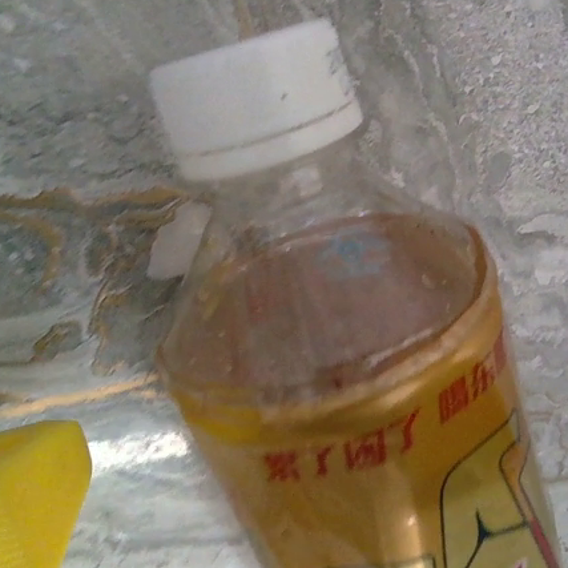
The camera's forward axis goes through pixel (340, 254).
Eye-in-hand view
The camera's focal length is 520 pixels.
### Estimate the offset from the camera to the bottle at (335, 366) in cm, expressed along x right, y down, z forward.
(-0.1, 1.5, 7.2)

